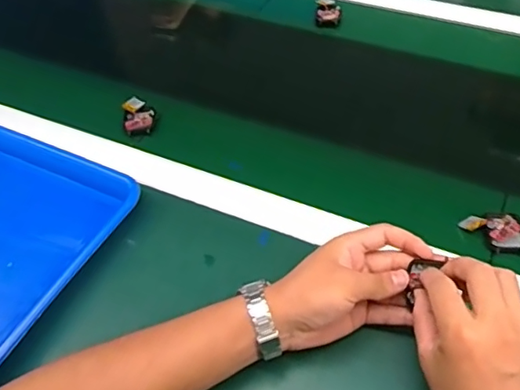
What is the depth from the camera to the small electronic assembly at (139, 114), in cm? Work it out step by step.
Edges: (135, 96), (135, 136)
Real span parallel to the image plane ≈ 5.0 cm
Span in the image = 136 - 96 = 40 px
Focal length ≈ 540 px
Depth = focal length · real span / span in the image = 540 · 5.0 / 40 = 67.5 cm
